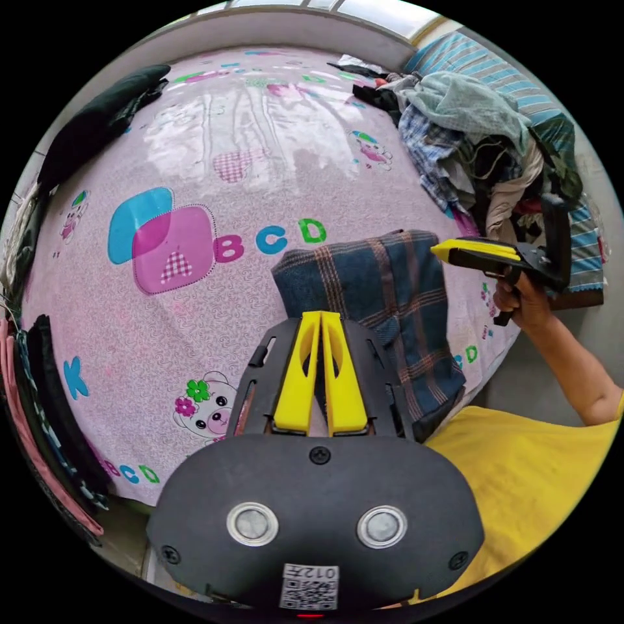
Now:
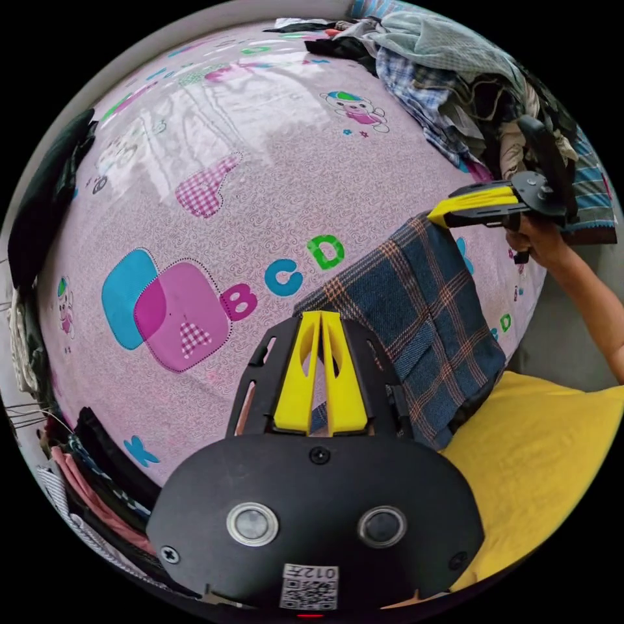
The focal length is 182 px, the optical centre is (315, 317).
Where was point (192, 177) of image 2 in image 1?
[229, 153]
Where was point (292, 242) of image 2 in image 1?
[287, 216]
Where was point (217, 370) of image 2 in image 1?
[184, 302]
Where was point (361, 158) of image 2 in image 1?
[360, 180]
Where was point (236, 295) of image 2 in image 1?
[228, 242]
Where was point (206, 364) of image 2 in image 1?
[177, 293]
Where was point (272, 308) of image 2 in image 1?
[253, 261]
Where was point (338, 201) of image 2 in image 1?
[332, 203]
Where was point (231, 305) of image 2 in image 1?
[220, 249]
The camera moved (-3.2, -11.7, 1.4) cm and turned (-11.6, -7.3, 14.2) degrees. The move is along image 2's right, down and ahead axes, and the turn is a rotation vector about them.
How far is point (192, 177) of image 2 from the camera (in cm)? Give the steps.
Same point in image 1: (229, 153)
Lens distortion: too large to triangulate
Estimated depth ≈ 22.0 cm
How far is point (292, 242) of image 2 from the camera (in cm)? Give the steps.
Same point in image 1: (287, 216)
Lens distortion: too large to triangulate
Estimated depth ≈ 25.7 cm
